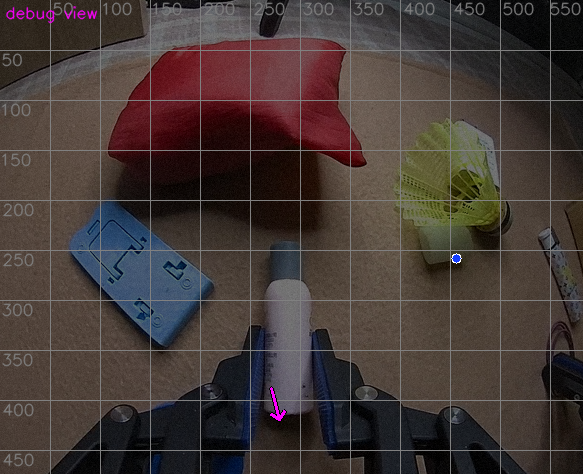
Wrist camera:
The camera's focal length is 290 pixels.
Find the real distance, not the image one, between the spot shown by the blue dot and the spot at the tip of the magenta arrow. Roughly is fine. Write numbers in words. Twelve centimetres.
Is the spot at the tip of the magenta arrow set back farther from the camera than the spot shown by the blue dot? Nope.
